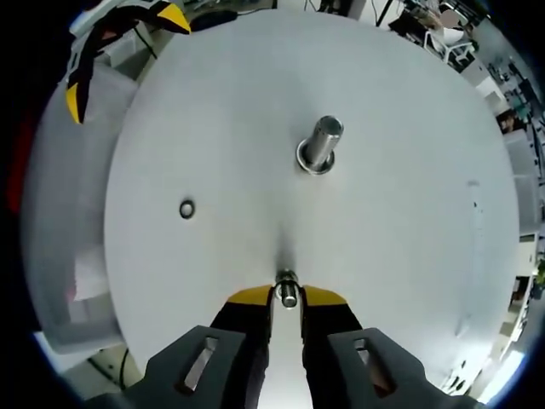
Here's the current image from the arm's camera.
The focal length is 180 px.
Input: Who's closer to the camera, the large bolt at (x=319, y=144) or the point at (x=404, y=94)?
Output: The large bolt at (x=319, y=144).
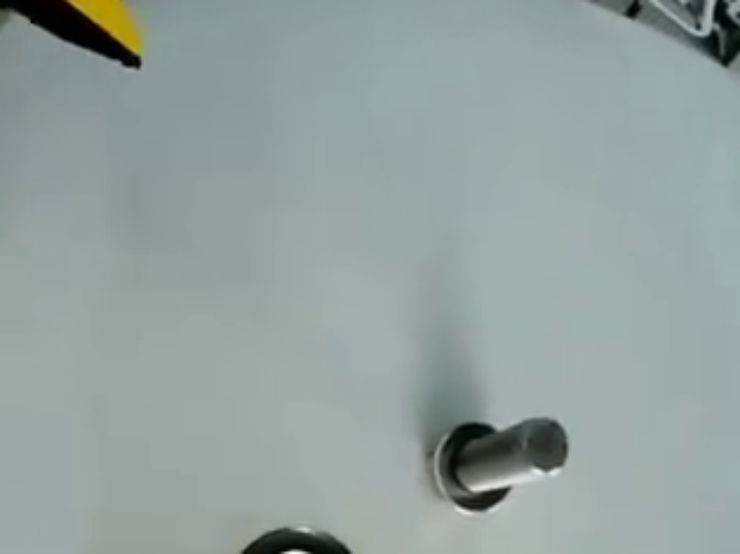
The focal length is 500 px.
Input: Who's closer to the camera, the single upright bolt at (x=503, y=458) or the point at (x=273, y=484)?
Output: The single upright bolt at (x=503, y=458).
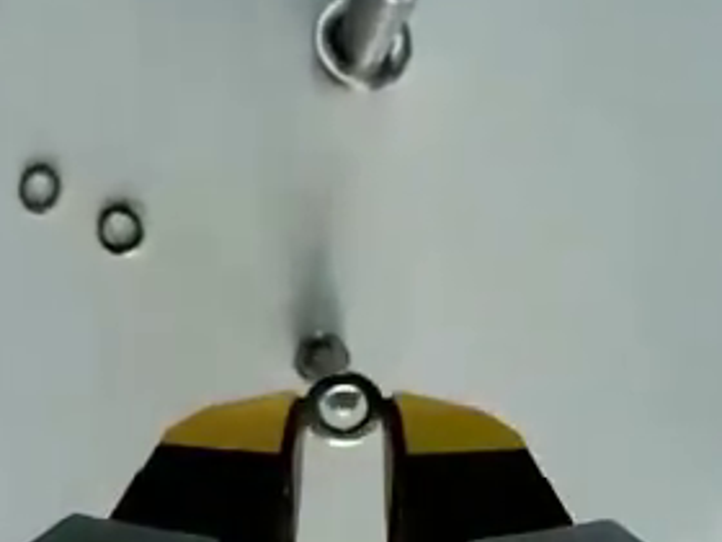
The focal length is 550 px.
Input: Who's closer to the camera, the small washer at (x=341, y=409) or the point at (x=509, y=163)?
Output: The small washer at (x=341, y=409).
